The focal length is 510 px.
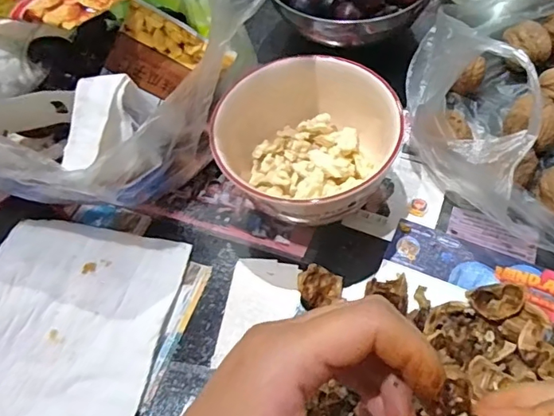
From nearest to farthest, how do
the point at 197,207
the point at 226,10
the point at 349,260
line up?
the point at 226,10 < the point at 349,260 < the point at 197,207

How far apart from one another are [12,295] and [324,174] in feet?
0.650

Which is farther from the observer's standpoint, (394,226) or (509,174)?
(394,226)

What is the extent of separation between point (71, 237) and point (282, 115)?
0.157 meters

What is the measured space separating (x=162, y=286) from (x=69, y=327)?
5.5 cm

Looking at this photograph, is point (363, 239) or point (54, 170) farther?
point (363, 239)

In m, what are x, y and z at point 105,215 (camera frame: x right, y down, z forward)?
(-0.114, 0.003, 0.365)

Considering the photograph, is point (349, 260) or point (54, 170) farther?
point (349, 260)

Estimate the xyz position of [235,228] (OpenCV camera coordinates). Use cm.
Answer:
(-2.6, 1.2, 34.8)

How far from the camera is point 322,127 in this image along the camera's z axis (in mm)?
352

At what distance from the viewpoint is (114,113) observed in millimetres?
293

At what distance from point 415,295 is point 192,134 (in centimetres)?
16.5

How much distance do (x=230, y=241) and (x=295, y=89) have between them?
0.111 metres

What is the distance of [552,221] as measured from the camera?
30.0 cm

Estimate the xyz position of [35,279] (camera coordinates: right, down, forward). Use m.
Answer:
(-0.141, 0.041, 0.330)

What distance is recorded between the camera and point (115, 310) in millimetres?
326

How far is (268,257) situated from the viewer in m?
0.334

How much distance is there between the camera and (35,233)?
34.0 centimetres

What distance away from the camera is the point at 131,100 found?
301mm

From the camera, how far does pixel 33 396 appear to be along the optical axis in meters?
0.306

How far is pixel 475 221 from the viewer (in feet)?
1.067

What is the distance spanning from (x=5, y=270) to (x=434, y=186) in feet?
0.899

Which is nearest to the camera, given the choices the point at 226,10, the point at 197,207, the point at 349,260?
the point at 226,10
